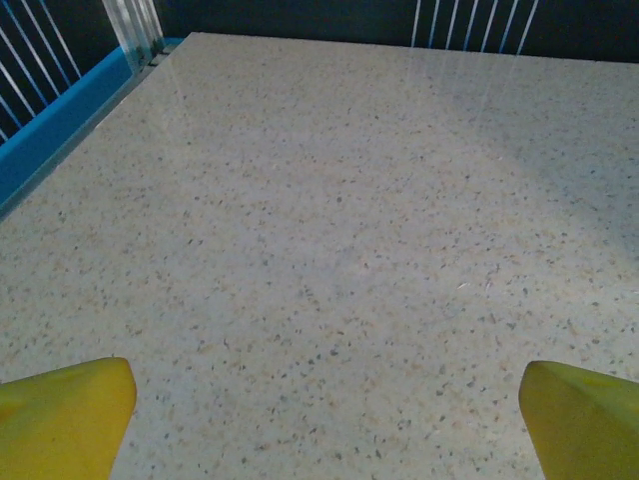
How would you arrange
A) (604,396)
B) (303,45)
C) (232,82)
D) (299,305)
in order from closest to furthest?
(604,396) < (299,305) < (232,82) < (303,45)

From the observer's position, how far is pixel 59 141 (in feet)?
1.287

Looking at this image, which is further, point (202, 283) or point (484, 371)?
point (202, 283)

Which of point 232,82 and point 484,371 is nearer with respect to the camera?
point 484,371

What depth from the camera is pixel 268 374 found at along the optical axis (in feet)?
0.620

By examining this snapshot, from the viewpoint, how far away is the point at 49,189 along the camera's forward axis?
0.281 meters

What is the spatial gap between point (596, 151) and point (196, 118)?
1.065 feet

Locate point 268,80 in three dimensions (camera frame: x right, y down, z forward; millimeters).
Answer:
(-50, -155, 377)

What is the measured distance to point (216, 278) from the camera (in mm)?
227

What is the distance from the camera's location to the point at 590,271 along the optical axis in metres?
0.223

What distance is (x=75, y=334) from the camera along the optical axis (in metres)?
0.205

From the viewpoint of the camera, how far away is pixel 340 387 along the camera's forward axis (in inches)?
7.25

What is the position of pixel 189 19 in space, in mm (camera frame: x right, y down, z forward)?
(-155, -261, 457)

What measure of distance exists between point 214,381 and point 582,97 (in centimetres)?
38.1

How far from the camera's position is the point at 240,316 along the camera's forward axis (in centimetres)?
21.0

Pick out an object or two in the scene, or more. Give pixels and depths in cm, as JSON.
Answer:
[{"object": "blue side rail", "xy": [55, 135], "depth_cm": 38.6}]

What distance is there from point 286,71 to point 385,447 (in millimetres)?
344
